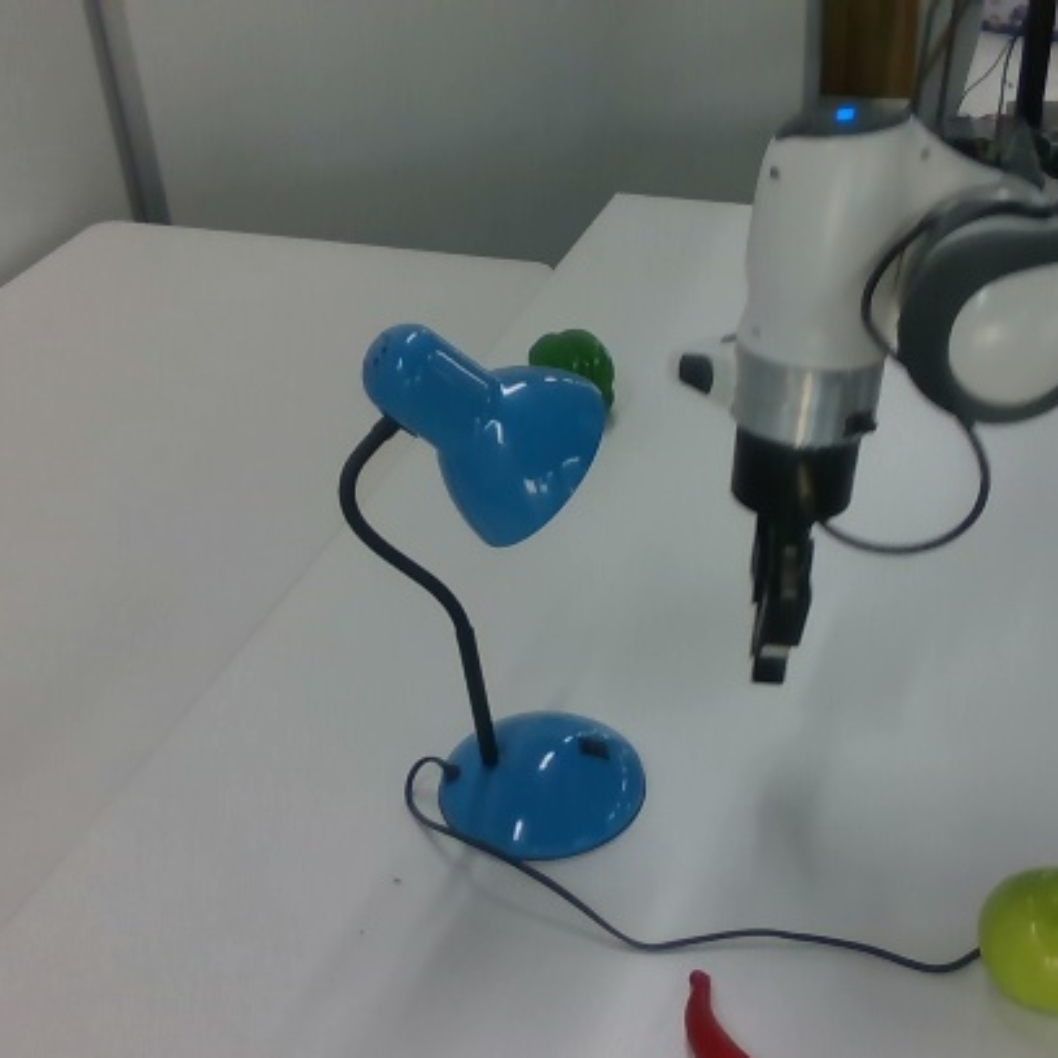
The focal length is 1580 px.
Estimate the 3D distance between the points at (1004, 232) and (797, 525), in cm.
22.3
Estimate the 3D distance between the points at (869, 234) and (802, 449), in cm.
15.1
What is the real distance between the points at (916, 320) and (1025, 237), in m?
0.065
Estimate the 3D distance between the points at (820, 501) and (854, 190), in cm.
18.7
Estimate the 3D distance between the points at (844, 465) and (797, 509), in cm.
3.7
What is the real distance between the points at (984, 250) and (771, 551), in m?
0.242
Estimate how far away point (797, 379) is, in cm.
88.2
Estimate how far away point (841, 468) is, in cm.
92.7
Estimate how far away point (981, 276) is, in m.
0.767
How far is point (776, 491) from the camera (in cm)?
92.9
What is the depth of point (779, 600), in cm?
93.5
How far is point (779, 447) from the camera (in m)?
0.926
